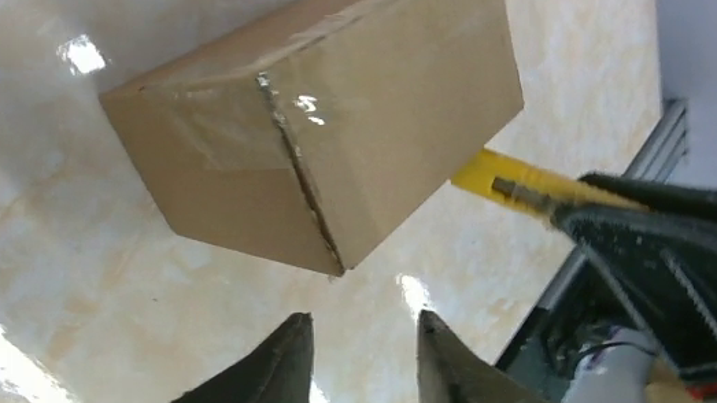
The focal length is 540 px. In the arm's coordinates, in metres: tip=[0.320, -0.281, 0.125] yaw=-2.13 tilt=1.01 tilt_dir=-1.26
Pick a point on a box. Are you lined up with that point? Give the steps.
Box: at (289, 140)
Going straight down, the gripper lands at: (178, 272)
Error right in the image ~ -0.019 m (as if seen from straight overhead; perspective puts the point's pixel right of the landing spot)
Error up in the image ~ 0.051 m
Image right, in the arm's axes = (cos(yaw), sin(yaw)) = (cos(-2.13), sin(-2.13)) = (-0.531, -0.848)
Image up, in the arm's axes = (-sin(yaw), cos(yaw)) = (0.848, -0.531)
Move = error right * image right + error up * image up = -0.019 * (-0.531, -0.848) + 0.051 * (0.848, -0.531) = (0.053, -0.011) m
Goal = tip + move = (0.320, -0.281) + (0.053, -0.011) = (0.373, -0.292) m
Distance to move = sqrt(0.053**2 + (-0.011)**2) = 0.054 m
Lined up (within 0.02 m)? 0.054 >= 0.02, so no
